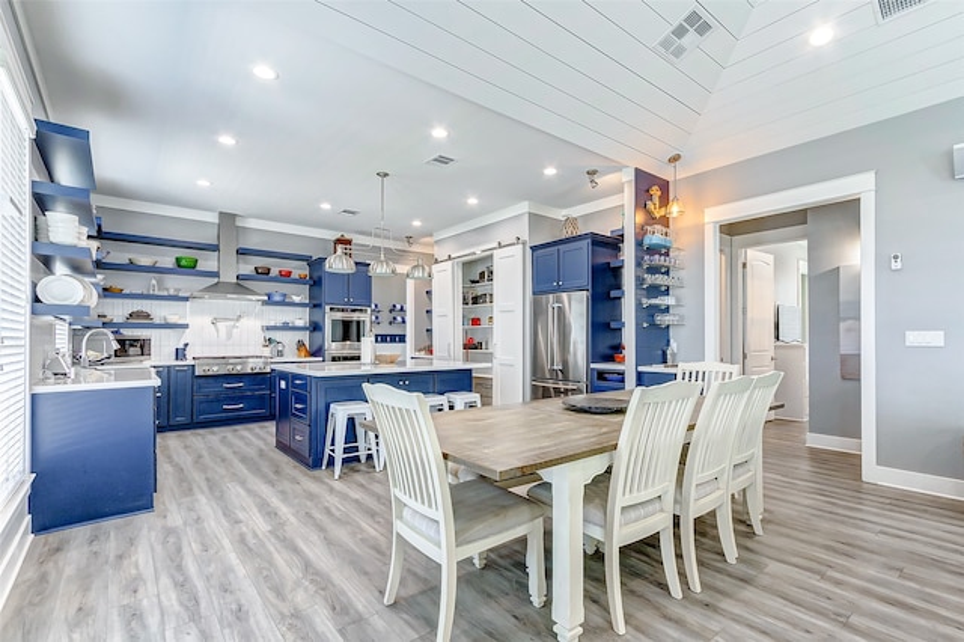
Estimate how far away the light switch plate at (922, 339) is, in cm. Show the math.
Edges: (904, 339), (944, 339)
True size ≈ 30.1 cm
Apparent size = 944 - 904 = 40 px
Focal length ≈ 470 px
Depth = focal length × true size / apparent size = 470 × 30.1 / 40 = 353.7 cm
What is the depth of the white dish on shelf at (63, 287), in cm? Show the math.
Edges: (34, 289), (84, 290)
True size ≈ 31.0 cm
Apparent size = √((84 - 34)² + (290 - 289)²) = 50 px
Depth = focal length × true size / apparent size = 470 × 31.0 / 50 = 291.4 cm
